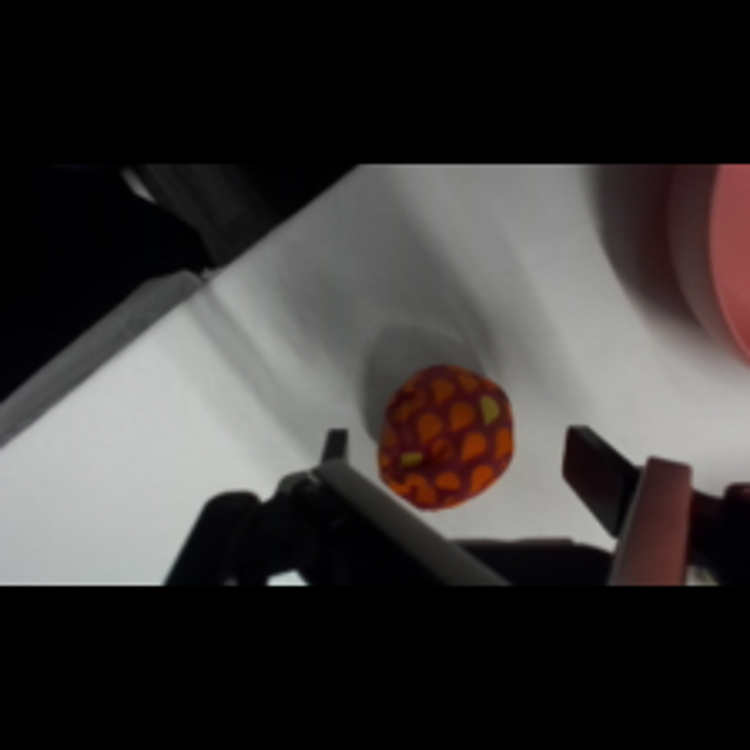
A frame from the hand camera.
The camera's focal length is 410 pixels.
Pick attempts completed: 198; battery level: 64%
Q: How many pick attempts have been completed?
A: 198 pick attempts
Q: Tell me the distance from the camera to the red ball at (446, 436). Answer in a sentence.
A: The distance between the lens and the red ball at (446, 436) is 17.4 cm.
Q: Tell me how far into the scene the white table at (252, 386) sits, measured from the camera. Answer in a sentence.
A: The depth at the white table at (252, 386) is 22.3 cm.
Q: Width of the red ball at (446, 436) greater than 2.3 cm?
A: yes
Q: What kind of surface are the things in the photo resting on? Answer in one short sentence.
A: They are resting on a plain white surface.
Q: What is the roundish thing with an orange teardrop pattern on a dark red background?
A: A patterned fabric ball
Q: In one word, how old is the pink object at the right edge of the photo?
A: Unknown
